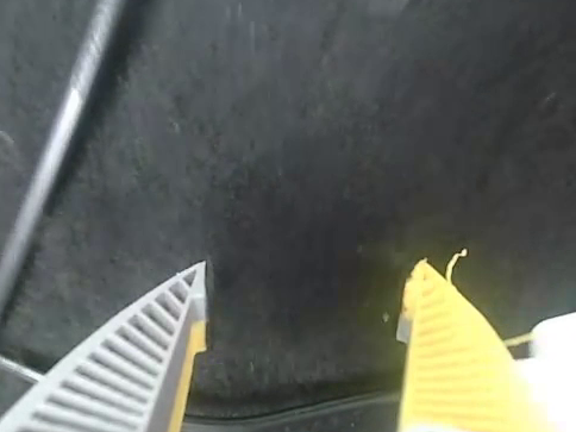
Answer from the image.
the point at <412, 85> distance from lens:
0.114 metres.
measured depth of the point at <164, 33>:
0.106 metres.
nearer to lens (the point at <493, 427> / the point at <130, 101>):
The point at <493, 427>.
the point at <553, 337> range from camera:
0.130 metres.
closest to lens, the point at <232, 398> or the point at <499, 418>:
The point at <499, 418>.
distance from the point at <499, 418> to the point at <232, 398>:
0.076 metres.
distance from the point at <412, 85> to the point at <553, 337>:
0.068 metres.
